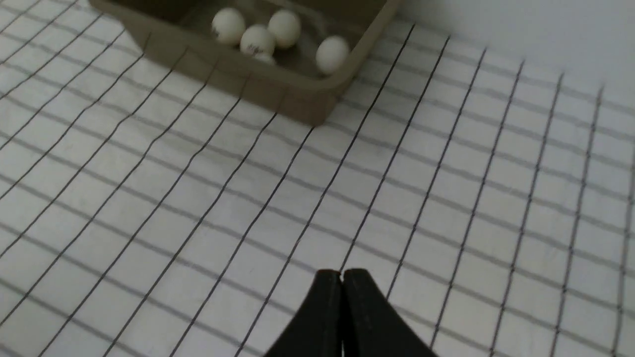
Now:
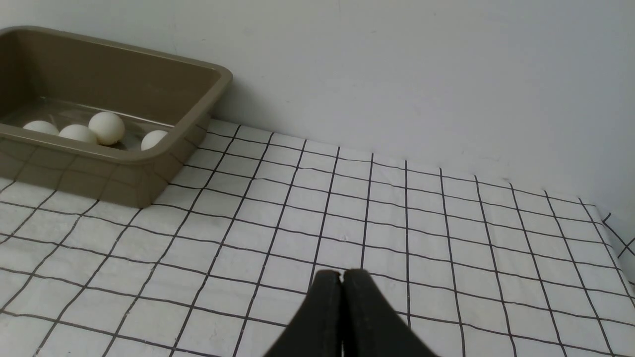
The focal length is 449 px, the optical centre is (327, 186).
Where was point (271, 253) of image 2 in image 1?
[430, 194]
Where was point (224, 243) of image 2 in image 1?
[386, 176]
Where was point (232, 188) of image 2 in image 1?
[398, 111]
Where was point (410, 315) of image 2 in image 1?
[566, 289]
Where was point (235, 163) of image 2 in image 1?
[403, 80]
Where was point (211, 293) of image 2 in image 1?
[370, 231]
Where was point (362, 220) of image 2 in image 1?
[533, 166]
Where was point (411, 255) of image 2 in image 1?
[582, 216]
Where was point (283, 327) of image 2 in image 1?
[434, 277]
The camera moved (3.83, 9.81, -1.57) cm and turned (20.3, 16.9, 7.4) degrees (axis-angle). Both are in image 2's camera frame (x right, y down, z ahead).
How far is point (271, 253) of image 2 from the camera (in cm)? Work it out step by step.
In image 1: (430, 194)
Lens distortion: small
Without the rotation = (430, 194) rotated by (-20.3, -16.9, -7.4) degrees = (308, 354)
Shift in y = 354 - 253 = 101 px
Pixels from centre = 354 - 186 = 168 px
Depth = (focal length × move down - pixels from centre × move ahead) / shift = (449 × 9.81 - 168 × (-1.57)) / 101 = (4404.69 - (-263.76)) / 101 = 4668.45 / 101 = 46.2 cm
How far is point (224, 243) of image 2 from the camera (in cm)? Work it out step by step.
In image 1: (386, 176)
Lens distortion: small
Without the rotation = (386, 176) rotated by (-20.3, -16.9, -7.4) degrees = (260, 343)
Shift in y = 343 - 243 = 100 px
Pixels from centre = 343 - 186 = 157 px
Depth = (focal length × move down - pixels from centre × move ahead) / shift = (449 × 9.81 - 157 × (-1.57)) / 100 = (4404.69 - (-246.49)) / 100 = 4651.18 / 100 = 46.5 cm
